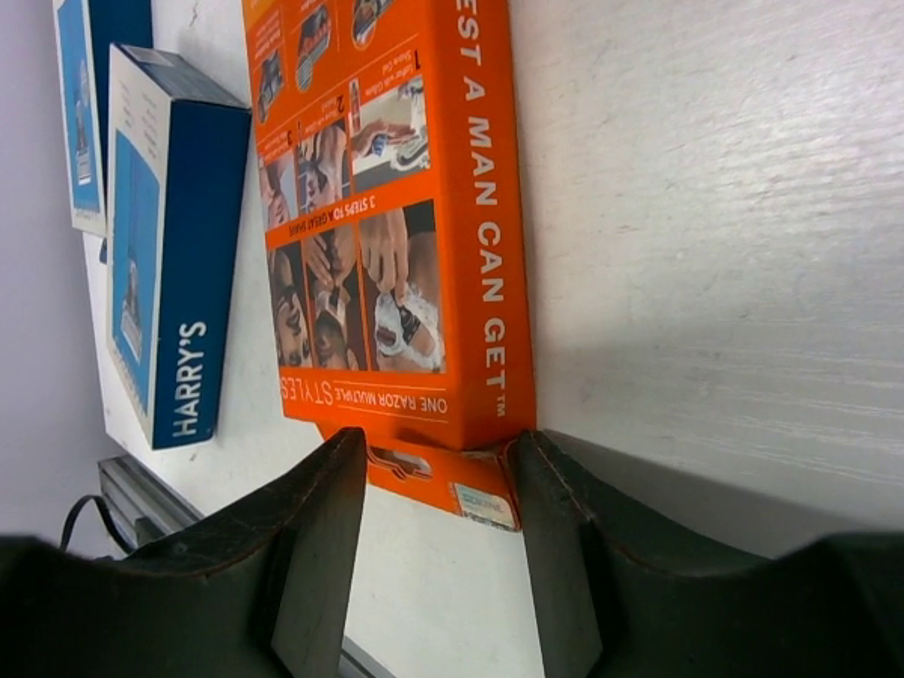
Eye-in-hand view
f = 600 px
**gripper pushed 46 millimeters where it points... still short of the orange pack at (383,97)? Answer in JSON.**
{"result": true}

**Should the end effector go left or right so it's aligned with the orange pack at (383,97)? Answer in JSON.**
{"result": "left"}

